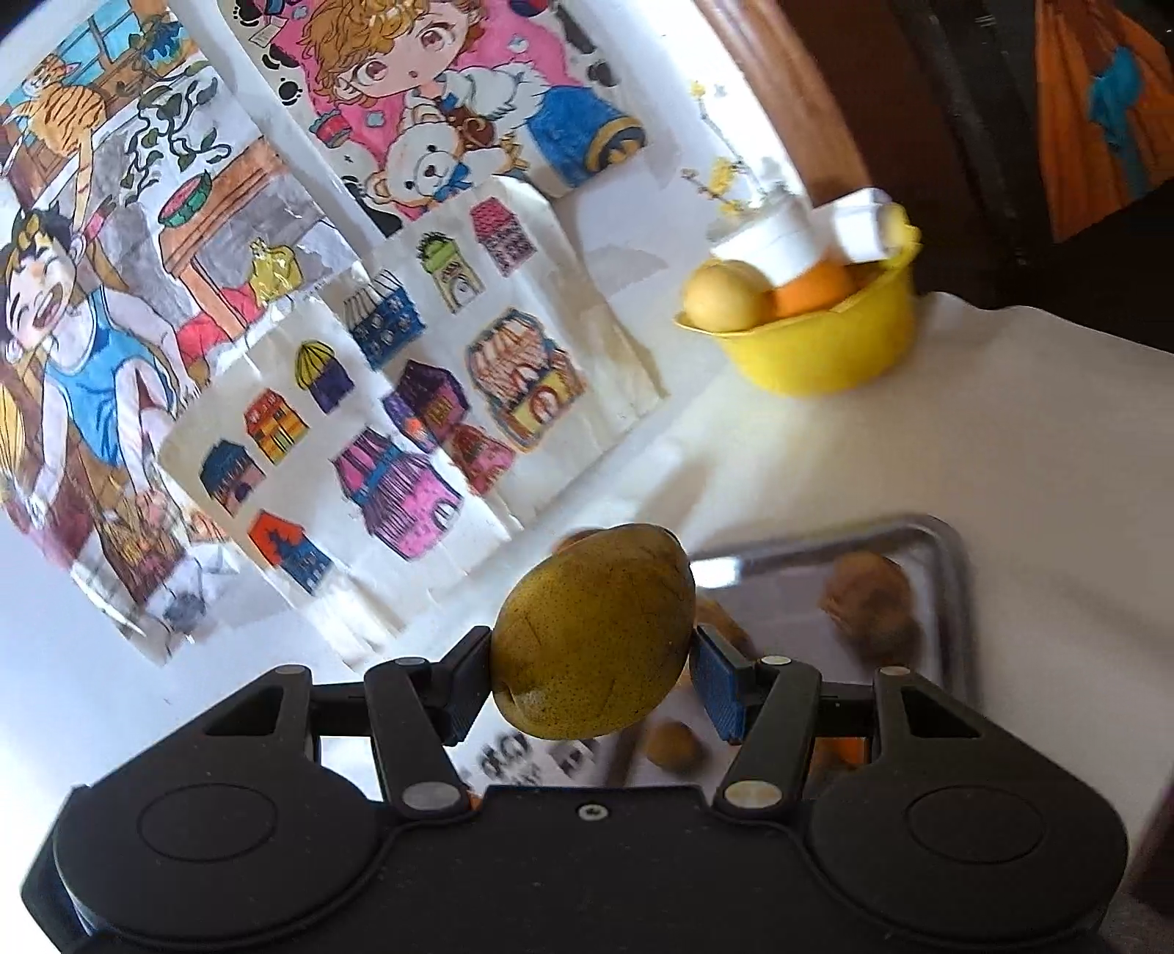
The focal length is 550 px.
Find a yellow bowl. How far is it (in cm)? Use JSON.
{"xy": [821, 352], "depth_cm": 36.2}
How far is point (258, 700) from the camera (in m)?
0.07
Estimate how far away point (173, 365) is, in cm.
31.2
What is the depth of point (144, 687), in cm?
35.8
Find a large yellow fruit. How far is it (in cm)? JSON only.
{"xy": [588, 647], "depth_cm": 12.2}
